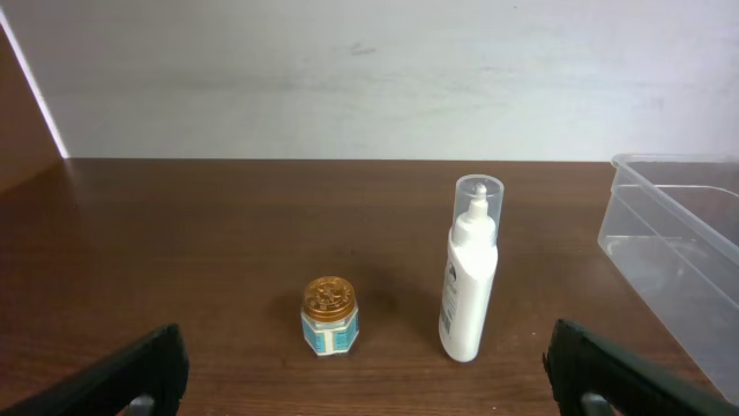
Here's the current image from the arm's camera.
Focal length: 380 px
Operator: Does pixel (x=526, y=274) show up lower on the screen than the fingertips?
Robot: No.
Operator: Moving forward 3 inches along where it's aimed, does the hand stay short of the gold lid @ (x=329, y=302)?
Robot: Yes.
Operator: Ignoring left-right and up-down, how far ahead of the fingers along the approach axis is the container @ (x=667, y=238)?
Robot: Approximately 19.9 centimeters.
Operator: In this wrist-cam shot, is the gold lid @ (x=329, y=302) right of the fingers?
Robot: No.
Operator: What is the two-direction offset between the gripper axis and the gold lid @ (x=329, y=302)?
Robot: Left by 3.0 centimeters; down by 10.9 centimeters.
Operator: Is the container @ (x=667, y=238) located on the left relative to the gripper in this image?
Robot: No.
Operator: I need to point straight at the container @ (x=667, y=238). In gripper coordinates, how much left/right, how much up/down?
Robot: Right by 25.0 centimeters; down by 8.7 centimeters.
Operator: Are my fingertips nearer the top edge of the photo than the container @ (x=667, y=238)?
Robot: No.
